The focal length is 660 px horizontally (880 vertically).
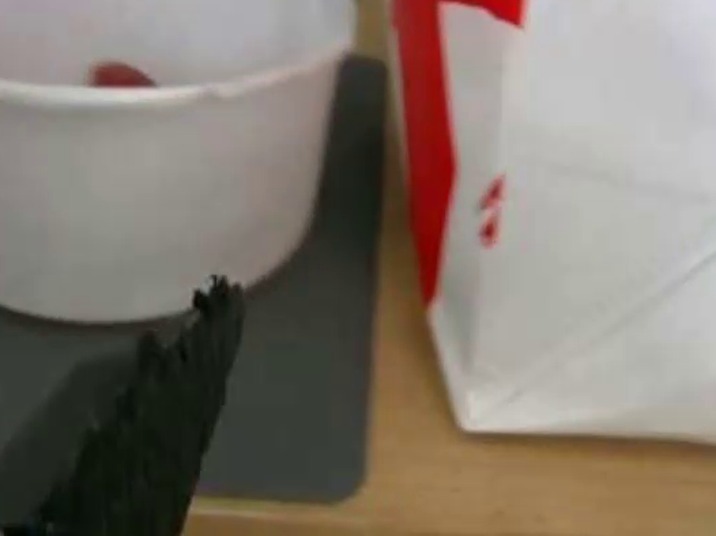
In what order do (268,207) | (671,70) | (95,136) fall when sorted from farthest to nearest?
(268,207), (95,136), (671,70)

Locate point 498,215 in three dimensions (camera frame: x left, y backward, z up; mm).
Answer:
(-54, -248, 15)

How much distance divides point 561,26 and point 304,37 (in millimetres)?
220

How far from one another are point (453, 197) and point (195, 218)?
11.6 cm

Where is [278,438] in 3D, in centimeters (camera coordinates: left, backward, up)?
(3.2, -28.0, -5.3)

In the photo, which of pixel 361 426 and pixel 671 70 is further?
pixel 361 426

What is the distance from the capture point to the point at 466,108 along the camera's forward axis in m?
0.25

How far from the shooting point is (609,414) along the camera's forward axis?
265mm

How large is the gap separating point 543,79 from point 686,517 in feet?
0.49

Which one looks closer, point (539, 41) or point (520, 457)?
point (539, 41)

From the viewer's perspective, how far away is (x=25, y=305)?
1.041 ft

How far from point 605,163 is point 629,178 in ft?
0.03

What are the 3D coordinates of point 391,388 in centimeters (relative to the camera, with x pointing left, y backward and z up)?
(-1.6, -30.2, -4.1)

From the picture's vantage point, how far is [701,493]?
0.873 ft

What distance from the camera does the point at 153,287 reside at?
0.32 m

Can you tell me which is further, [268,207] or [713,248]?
[268,207]

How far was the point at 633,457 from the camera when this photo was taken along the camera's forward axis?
0.907 ft

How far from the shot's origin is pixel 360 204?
0.41 metres

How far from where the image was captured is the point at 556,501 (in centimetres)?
26.0

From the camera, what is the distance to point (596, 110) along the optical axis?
0.23m

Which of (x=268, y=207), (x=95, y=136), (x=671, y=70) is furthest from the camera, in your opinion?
(x=268, y=207)

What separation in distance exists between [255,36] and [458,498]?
0.28 m
